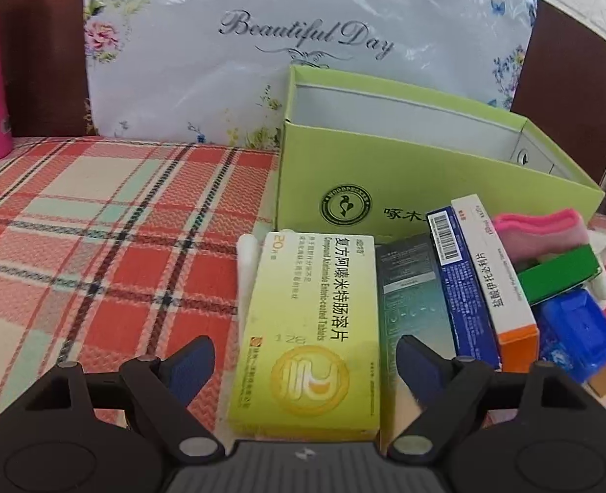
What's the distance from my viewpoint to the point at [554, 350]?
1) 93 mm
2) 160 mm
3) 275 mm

2

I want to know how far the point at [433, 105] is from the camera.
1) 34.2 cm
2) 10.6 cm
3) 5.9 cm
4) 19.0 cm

1

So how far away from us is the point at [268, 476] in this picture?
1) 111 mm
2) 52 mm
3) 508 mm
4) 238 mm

2

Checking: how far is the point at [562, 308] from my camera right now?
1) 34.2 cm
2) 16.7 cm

2

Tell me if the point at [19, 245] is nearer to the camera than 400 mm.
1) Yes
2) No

1

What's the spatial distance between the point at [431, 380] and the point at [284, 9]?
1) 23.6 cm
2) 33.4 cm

2

